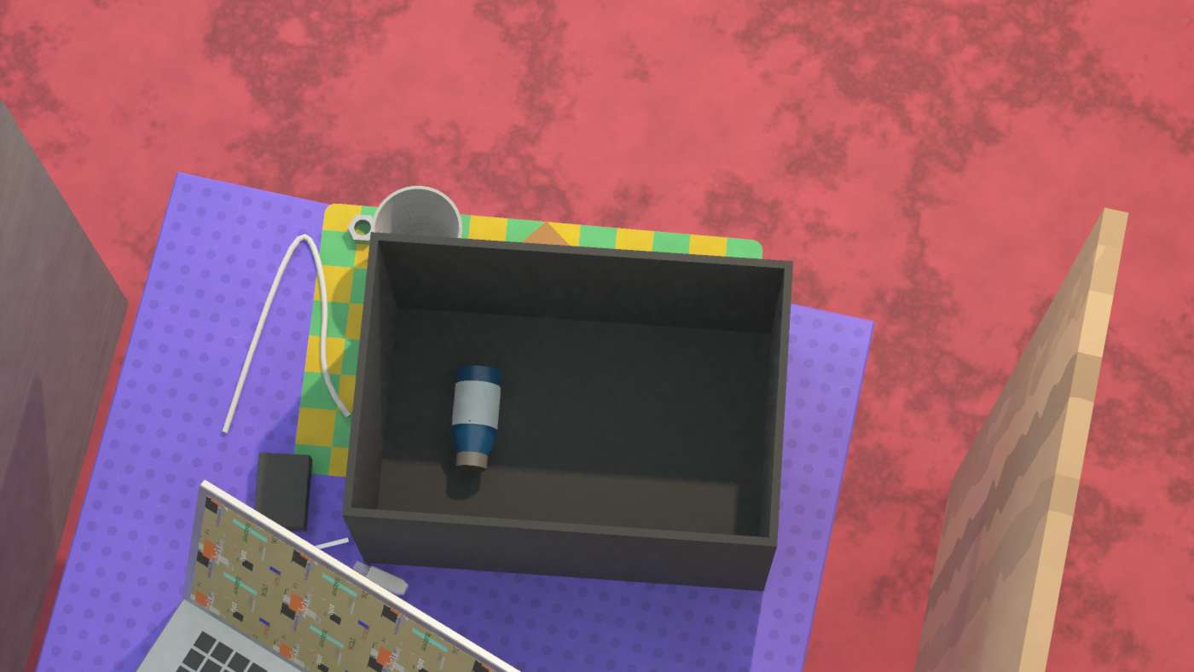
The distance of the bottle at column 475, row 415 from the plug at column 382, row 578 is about 0.2 m.
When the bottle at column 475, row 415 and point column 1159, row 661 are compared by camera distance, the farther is point column 1159, row 661.
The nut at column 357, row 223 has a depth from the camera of 2.6 m.
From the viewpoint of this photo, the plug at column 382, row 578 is 2.5 m away.
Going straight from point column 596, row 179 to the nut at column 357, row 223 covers 0.7 m.
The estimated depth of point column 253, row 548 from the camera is 2.4 m.
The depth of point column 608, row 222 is 3.3 m.
